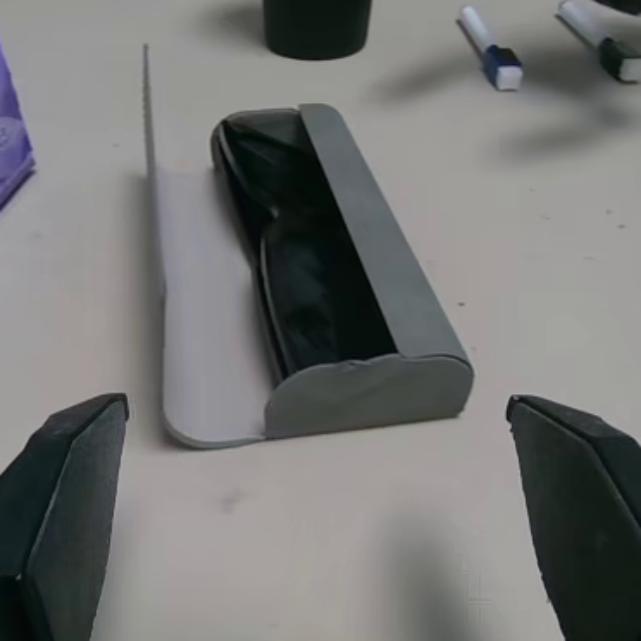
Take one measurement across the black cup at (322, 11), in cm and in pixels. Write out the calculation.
Real size ≈ 5.9 cm
Edges: (264, 11), (369, 11)
Apparent size = 369 - 264 = 105 px
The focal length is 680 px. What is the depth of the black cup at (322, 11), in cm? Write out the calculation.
Depth = focal length · real size / apparent size = 680 · 5.9 / 105 = 38.2 cm
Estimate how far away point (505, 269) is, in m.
0.240
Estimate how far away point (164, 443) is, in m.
0.187
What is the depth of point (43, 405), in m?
0.198
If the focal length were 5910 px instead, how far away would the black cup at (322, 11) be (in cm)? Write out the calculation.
Depth = focal length · real size / apparent size = 5910 · 5.9 / 105 = 332.1 cm
